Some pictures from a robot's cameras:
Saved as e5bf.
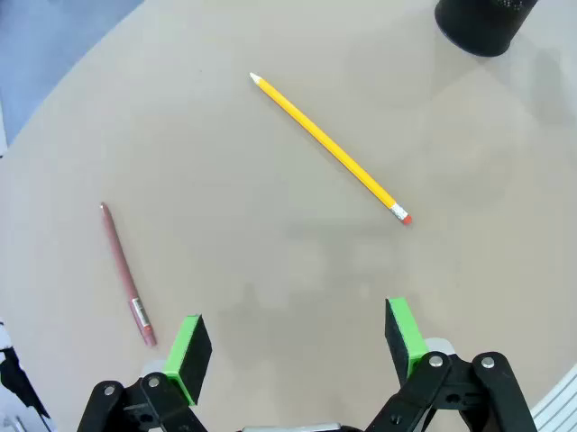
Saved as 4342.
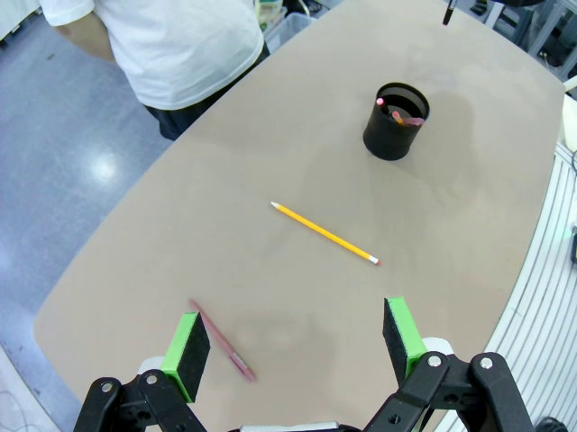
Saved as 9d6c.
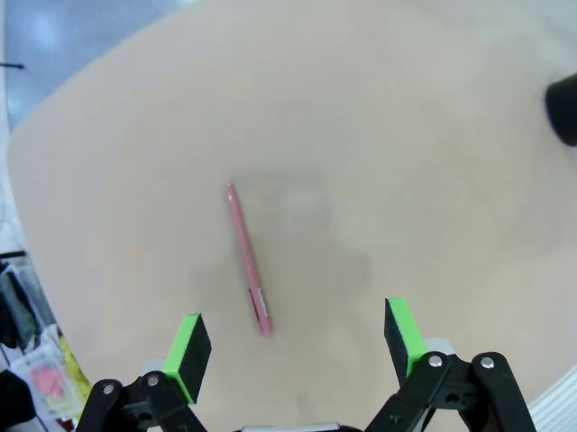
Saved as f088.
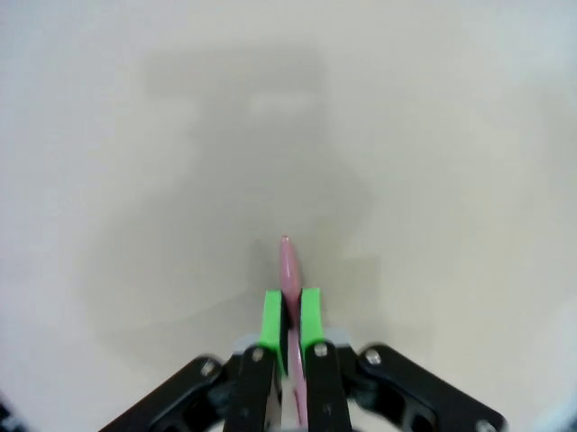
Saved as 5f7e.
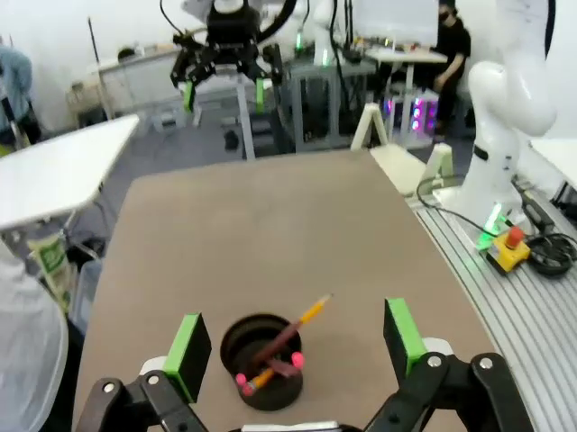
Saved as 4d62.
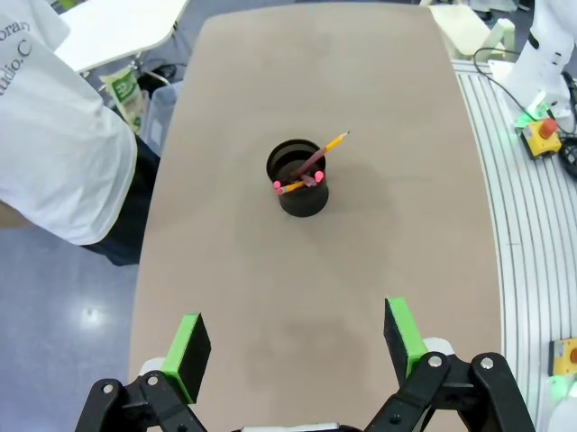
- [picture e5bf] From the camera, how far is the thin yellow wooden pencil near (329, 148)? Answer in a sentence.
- The z-distance from the camera to the thin yellow wooden pencil near (329, 148) is 25.4 cm.
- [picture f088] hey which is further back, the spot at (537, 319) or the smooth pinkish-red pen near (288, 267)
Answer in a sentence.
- Of the pair the spot at (537, 319) and the smooth pinkish-red pen near (288, 267), the one farther out is the spot at (537, 319).
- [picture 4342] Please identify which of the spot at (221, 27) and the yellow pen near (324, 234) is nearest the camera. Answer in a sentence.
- Measured from the camera, the closer of the spot at (221, 27) and the yellow pen near (324, 234) is the yellow pen near (324, 234).
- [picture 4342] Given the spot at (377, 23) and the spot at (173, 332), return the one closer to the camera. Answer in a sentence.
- Looking at the spot at (377, 23) and the spot at (173, 332), the camera sits closer to the spot at (173, 332).
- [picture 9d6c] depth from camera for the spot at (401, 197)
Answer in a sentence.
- The spot at (401, 197) is at a depth of 29.1 cm.
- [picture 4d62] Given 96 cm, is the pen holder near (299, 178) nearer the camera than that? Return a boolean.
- true
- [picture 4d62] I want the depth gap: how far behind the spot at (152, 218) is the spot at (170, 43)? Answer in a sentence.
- Along the viewing axis, the spot at (170, 43) lies beyond the spot at (152, 218) by 165.5 cm.
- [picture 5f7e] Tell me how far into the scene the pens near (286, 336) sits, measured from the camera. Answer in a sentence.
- From where the picture was taken, the pens near (286, 336) are about 31.5 cm away.
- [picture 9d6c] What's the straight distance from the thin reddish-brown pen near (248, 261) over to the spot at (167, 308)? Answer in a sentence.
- The straight-line distance between the thin reddish-brown pen near (248, 261) and the spot at (167, 308) is 9.7 cm.
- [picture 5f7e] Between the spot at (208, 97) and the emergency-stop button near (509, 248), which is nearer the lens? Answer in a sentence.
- Between the emergency-stop button near (509, 248) and the spot at (208, 97), the one that comes first in depth is the emergency-stop button near (509, 248).
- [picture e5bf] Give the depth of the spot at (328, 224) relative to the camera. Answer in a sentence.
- The spot at (328, 224) has a depth from the camera of 25.2 cm.
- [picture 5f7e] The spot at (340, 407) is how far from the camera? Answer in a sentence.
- The photo places the spot at (340, 407) at a depth of 34.7 cm.
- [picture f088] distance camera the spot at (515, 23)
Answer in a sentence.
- The range from the camera to the spot at (515, 23) is 12.9 cm.
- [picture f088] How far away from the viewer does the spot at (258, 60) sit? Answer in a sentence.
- Relative to the camera, the spot at (258, 60) sits at a depth of 13.2 cm.
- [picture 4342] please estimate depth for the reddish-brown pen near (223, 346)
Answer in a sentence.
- Measured from the camera, the reddish-brown pen near (223, 346) is 42.3 cm away.
